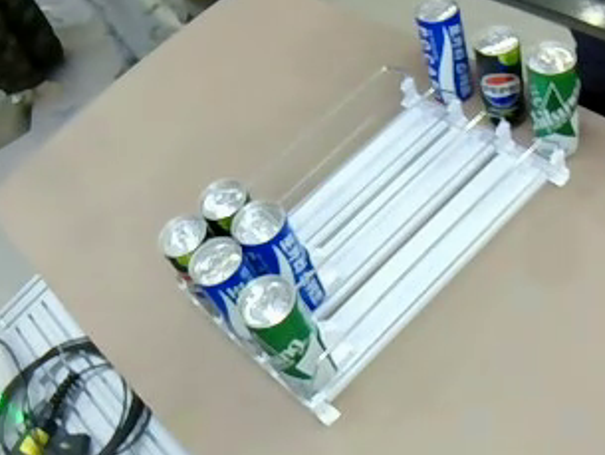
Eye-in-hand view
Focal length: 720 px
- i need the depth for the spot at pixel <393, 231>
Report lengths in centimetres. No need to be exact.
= 78
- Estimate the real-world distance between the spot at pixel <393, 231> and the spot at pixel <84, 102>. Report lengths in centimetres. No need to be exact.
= 245
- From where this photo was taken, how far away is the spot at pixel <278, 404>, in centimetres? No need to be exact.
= 70
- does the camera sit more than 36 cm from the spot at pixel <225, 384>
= Yes.
